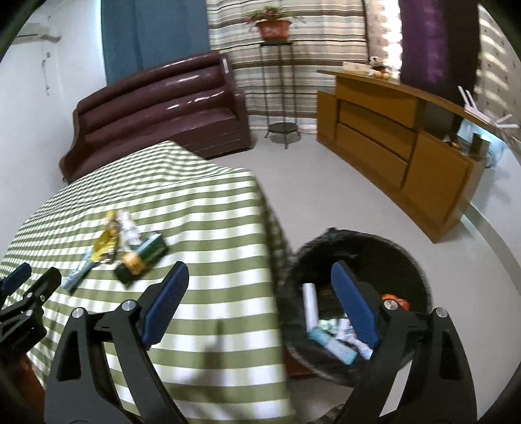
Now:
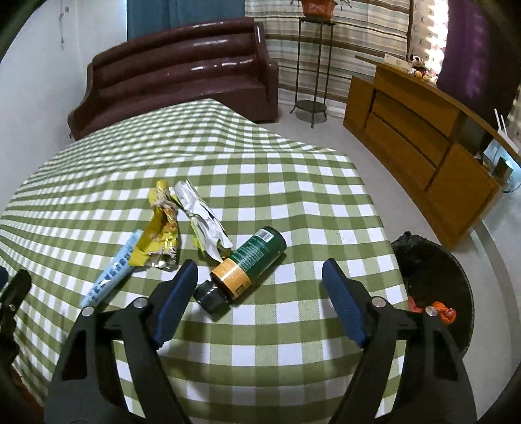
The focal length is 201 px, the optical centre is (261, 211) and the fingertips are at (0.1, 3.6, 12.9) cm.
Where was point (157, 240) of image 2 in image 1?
[105, 246]
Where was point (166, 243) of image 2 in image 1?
[109, 247]
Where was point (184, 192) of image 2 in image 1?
[122, 217]
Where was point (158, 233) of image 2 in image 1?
[106, 242]
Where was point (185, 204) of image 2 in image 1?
[121, 224]
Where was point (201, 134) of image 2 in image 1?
[151, 174]
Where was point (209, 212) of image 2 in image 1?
[133, 226]
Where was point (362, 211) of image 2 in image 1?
[240, 213]
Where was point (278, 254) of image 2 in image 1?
[163, 248]
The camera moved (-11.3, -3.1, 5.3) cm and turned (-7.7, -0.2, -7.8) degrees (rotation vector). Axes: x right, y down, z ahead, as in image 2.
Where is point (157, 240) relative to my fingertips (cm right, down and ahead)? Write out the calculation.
Match in image 1: (105, 246)
Lens distortion: too large to triangulate
Depth: about 13.9 cm
Right of the camera: about -8.0 cm
Down from the camera: about 2.2 cm
Offset = (right, down, depth) - fingertips = (-8.0, 2.2, 13.9) - (0.1, 3.6, 12.9) = (-8.1, -1.4, 1.0) cm
Is that point where the fingertips would close? no
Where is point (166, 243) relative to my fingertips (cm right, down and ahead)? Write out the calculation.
Match in image 1: (109, 247)
Lens distortion: too large to triangulate
Depth: about 13.7 cm
Right of the camera: about -7.0 cm
Down from the camera: about 2.4 cm
Offset = (right, down, depth) - fingertips = (-7.0, 2.4, 13.7) - (0.1, 3.6, 12.9) = (-7.1, -1.2, 0.8) cm
Is that point where the fingertips would close? no
